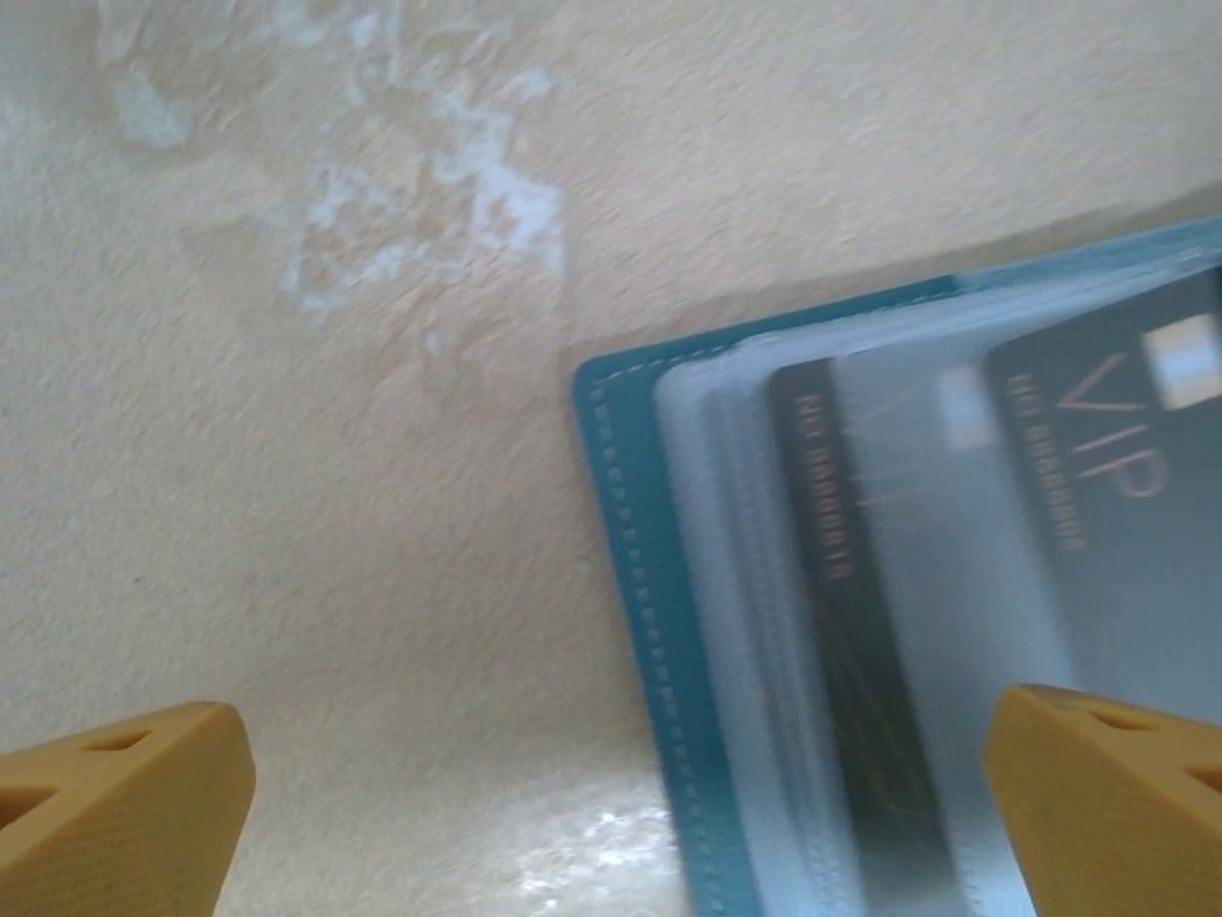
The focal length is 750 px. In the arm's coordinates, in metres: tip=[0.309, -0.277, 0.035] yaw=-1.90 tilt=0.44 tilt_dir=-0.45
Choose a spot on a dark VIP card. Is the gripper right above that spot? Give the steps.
Dark VIP card: at (1117, 507)
Spot straight below the gripper: (602, 679)
Error right in the image: about 0.070 m
Error up in the image: about 0.027 m
Image right, in the arm's axes = (cos(yaw), sin(yaw)) = (cos(-1.90), sin(-1.90)) = (-0.323, -0.946)
Image up, in the arm's axes = (-sin(yaw), cos(yaw)) = (0.946, -0.323)
Move = error right * image right + error up * image up = 0.070 * (-0.323, -0.946) + 0.027 * (0.946, -0.323) = (0.003, -0.075) m
New position = tip + move = (0.309, -0.277) + (0.003, -0.075) = (0.312, -0.352) m
Distance to move = sqrt(0.003^2 + (-0.075)^2) = 0.075 m
Lined up (within 0.02 m)? 0.075 >= 0.02, so no
